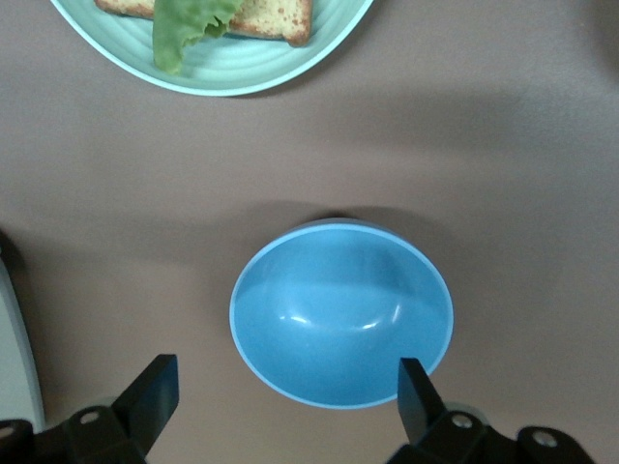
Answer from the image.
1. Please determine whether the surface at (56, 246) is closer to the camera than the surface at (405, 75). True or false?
False.
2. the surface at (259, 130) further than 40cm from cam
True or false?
False.
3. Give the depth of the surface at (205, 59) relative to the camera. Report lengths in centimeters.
21.7
